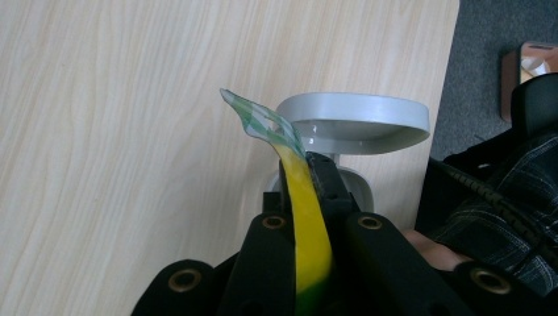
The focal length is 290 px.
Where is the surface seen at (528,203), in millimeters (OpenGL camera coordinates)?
(224, -41, -255)

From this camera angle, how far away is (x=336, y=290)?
0.218 feet

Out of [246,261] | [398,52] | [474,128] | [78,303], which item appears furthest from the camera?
[474,128]

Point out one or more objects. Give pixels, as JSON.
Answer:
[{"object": "yellow film", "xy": [309, 231]}]

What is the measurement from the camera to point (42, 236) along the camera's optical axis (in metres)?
0.268

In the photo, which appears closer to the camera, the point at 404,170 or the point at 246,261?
the point at 246,261

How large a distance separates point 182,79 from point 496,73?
3.750 ft

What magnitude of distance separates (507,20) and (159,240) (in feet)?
4.333

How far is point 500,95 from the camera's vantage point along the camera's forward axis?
3.270 feet

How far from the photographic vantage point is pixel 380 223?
7.2cm

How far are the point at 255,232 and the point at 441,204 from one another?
305mm

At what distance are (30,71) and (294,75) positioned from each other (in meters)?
0.259

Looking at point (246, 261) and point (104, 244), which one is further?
point (104, 244)

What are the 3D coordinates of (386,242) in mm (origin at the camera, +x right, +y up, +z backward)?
(24, -19, -64)

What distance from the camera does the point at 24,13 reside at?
28.0 centimetres

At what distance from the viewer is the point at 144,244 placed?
27.6 centimetres

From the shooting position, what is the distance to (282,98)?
29.7 centimetres

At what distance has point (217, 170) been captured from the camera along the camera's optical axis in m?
0.286
